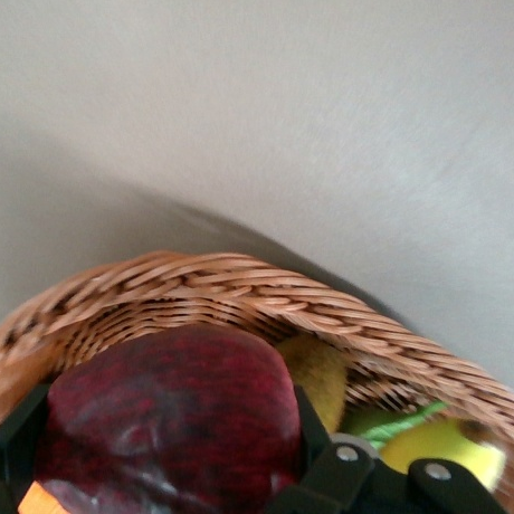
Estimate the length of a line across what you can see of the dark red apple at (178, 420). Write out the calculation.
Real size ~ 7.7 cm
Endpoints: (47, 420), (300, 420)
Size in the image = 300 - 47 = 253 px
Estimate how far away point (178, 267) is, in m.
0.176
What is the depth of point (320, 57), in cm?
20.7
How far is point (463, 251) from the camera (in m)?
0.249
